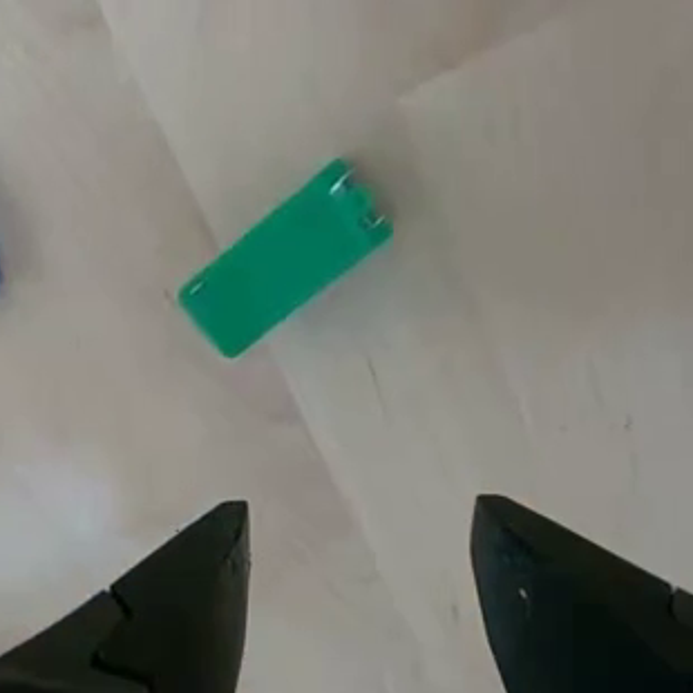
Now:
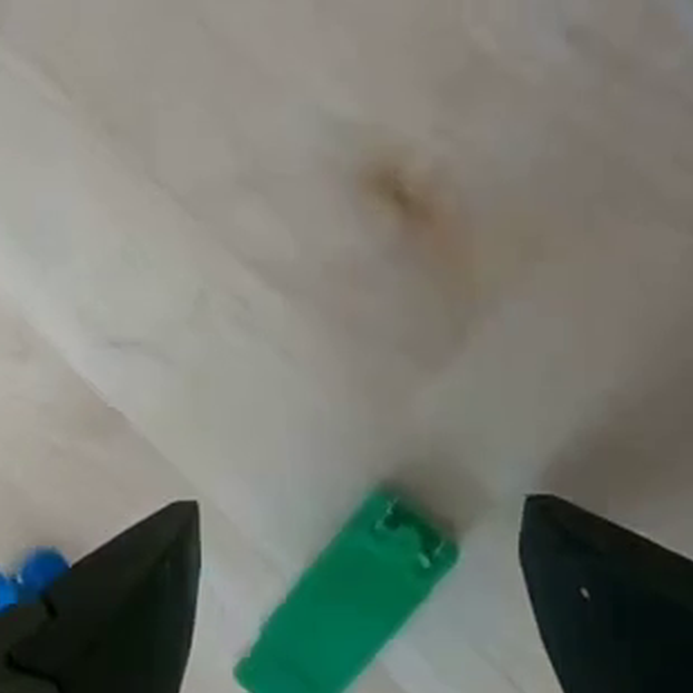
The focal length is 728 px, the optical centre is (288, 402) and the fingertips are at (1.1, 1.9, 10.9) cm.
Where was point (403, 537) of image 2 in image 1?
[353, 196]
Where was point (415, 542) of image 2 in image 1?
[362, 204]
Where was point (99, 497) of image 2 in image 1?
[52, 116]
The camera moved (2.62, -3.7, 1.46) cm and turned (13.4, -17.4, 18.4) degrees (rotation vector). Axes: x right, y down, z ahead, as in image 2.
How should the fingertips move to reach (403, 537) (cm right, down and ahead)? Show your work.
Match in image 1: (353, 196)
Lens distortion: small
Without the rotation = (353, 196) rotated by (-13.4, 17.4, -18.4) degrees = (534, 317)
Shift in y = 317 - 537 = -220 px
Pixels from centre = 317 - 402 = -85 px
Depth = (focal length · move down - pixels from centre · move ahead) / shift = (728 · (-3.7) - (-85) · 1.46) / (-220) = (-2693.6 - (-124.1)) / (-220) = -2569.5 / (-220) = 11.7 cm
Right of the camera = (x - centre x) · depth / focal length = (403 - 288) · 11.7 / 728 = 1.8 cm
Down from the camera = (y - centre y) · depth / focal length = (537 - 402) · 11.7 / 728 = 2.2 cm
From the fingertips = (right, down, depth) - fingertips = (1.8, 2.2, 11.7) - (1.1, 1.9, 10.9) = (0.7, 0.3, 0.8) cm
Would closing now pinch that exact spot? maybe
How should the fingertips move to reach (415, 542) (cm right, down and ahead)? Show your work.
Match in image 1: (362, 204)
Lens distortion: small
Without the rotation = (362, 204) rotated by (-13.4, 17.4, -18.4) degrees = (546, 320)
Shift in y = 320 - 542 = -222 px
Pixels from centre = 320 - 402 = -82 px
Depth = (focal length · move down - pixels from centre · move ahead) / shift = (728 · (-3.7) - (-82) · 1.46) / (-222) = (-2693.6 - (-119.72)) / (-222) = -2573.88 / (-222) = 11.6 cm
Right of the camera = (x - centre x) · depth / focal length = (415 - 288) · 11.6 / 728 = 2.0 cm
Down from the camera = (y - centre y) · depth / focal length = (542 - 402) · 11.6 / 728 = 2.2 cm
From the fingertips = (right, down, depth) - fingertips = (2.0, 2.2, 11.6) - (1.1, 1.9, 10.9) = (0.9, 0.3, 0.7) cm
Would closing now pinch that exact spot? maybe
